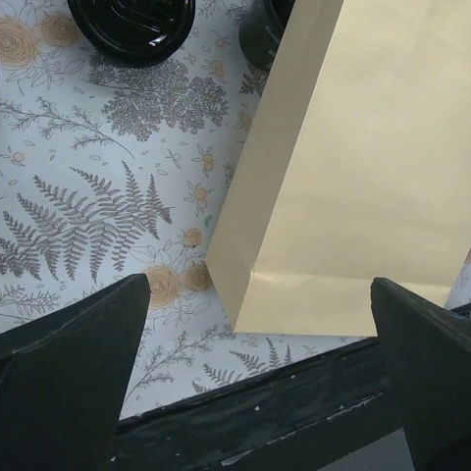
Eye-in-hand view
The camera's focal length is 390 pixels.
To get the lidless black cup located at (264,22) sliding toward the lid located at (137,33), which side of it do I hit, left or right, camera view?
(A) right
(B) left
A
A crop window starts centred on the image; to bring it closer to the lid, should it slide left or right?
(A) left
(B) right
A
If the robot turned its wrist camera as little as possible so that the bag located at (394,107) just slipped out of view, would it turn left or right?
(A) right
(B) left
B
